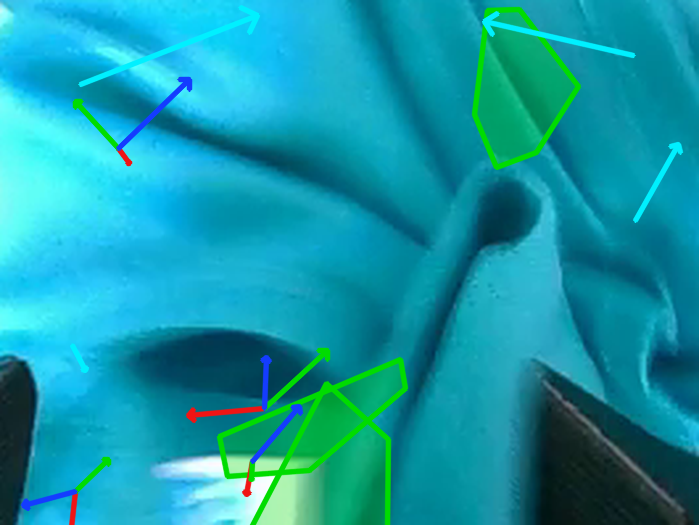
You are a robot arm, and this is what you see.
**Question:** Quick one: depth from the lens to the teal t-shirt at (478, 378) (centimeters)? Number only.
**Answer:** 16.4

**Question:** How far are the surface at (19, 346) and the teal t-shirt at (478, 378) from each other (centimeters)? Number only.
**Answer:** 8.6

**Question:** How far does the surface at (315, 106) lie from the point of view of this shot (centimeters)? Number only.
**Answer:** 18.3

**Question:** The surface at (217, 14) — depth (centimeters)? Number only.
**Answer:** 18.7

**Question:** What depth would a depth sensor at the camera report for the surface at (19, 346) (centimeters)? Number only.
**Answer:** 19.1

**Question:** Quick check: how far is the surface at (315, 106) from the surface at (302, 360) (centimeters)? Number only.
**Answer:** 4.5

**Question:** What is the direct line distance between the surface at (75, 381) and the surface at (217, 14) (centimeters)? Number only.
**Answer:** 7.1

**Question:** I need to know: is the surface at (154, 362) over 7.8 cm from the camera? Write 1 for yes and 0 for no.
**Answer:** 1

